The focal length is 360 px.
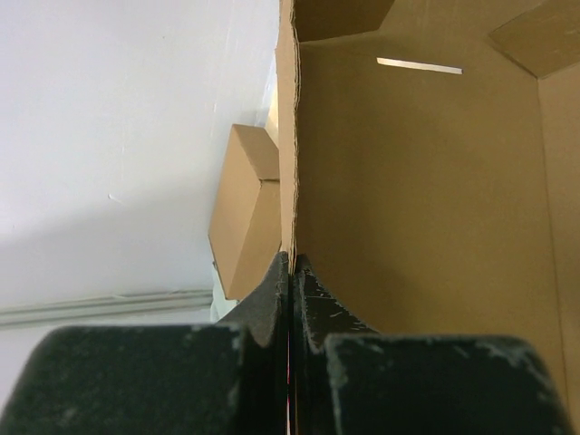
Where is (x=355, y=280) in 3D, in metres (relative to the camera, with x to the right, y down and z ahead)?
(0.034, 0.035, 0.197)

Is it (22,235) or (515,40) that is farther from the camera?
(22,235)

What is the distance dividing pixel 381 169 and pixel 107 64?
20.19 inches

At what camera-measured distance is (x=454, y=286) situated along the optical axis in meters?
0.214

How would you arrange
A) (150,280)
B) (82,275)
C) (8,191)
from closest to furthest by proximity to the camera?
(8,191) < (82,275) < (150,280)

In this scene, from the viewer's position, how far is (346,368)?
0.104 ft

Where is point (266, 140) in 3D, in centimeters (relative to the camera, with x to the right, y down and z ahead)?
(-4.8, -13.4, 61.4)

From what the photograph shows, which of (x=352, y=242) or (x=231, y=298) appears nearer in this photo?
(x=352, y=242)

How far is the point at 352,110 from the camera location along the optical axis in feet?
0.681

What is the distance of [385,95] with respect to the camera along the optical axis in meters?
0.213

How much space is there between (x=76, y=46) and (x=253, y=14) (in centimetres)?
27.1

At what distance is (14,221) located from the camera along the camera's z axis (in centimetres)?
60.4

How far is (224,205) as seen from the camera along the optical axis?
0.664 meters

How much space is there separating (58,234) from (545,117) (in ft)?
2.421

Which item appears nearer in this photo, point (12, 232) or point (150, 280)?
point (12, 232)

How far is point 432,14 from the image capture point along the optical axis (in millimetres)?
218

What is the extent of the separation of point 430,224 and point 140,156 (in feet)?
1.844

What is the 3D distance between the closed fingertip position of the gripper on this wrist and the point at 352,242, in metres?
0.058

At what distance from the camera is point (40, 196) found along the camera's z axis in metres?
0.599

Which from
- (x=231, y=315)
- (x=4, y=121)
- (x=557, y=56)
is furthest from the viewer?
(x=4, y=121)

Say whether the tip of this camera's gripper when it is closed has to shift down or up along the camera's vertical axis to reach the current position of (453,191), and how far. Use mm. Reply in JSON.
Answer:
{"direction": "up", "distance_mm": 36}

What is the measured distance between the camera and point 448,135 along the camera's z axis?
0.727 ft

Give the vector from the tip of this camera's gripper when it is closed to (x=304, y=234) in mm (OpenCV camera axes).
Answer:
(4, -11, 37)

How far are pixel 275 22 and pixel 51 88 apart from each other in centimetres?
36.6

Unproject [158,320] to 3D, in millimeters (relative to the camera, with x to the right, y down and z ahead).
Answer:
(-305, 229, 788)

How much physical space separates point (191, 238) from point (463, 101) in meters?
0.651

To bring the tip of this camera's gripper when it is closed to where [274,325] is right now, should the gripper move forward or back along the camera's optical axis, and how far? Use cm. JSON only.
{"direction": "back", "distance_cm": 7.3}
